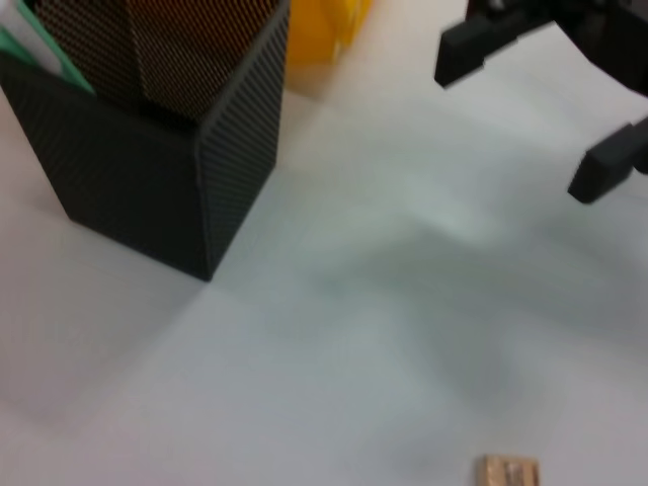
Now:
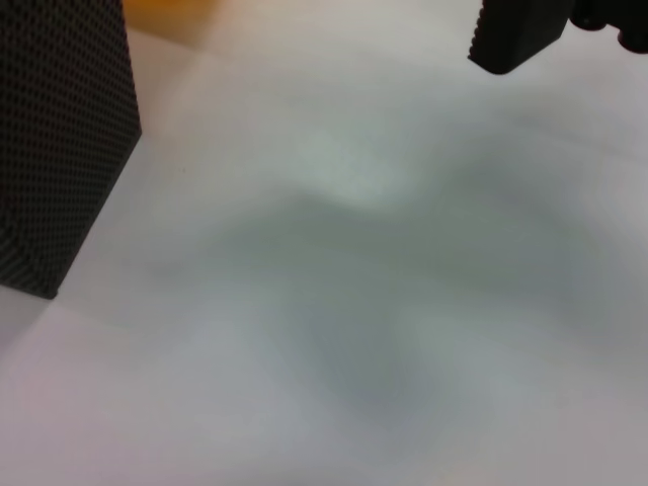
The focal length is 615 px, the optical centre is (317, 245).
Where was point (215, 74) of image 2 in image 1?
[332, 123]
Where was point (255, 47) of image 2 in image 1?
[364, 102]
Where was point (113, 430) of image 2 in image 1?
[249, 380]
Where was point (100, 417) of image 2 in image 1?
[240, 370]
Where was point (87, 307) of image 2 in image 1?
[234, 291]
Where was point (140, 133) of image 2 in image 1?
[275, 165]
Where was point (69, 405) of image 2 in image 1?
[219, 359]
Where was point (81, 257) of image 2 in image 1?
[230, 255]
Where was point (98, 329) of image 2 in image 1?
[241, 307]
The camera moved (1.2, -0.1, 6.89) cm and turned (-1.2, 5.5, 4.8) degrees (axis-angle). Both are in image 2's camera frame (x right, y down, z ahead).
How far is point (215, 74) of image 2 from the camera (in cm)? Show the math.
Match in image 1: (332, 123)
Lens distortion: small
Corrected for the turn = (332, 123) rotated by (1.2, -5.5, -4.8) degrees = (262, 111)
Shift in x = 262 - 215 = 47 px
Pixels from centre = 262 - 317 = -55 px
Depth = (focal length × move right - pixels from centre × move ahead) / shift = (615 × 1.2 - (-55) × 6.89) / 47 = (738 - (-378.95)) / 47 = 1116.95 / 47 = 23.8 cm
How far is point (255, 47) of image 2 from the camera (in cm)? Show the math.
Match in image 1: (364, 102)
Lens distortion: small
Corrected for the turn = (364, 102) rotated by (1.2, -5.5, -4.8) degrees = (292, 88)
Shift in y = 88 - 47 = 41 px
Pixels from centre = 88 - 245 = -157 px
Depth = (focal length × move down - pixels from centre × move ahead) / shift = (615 × (-0.1) - (-157) × 6.89) / 41 = (-61.5 - (-1081.73)) / 41 = 1020.23 / 41 = 24.9 cm
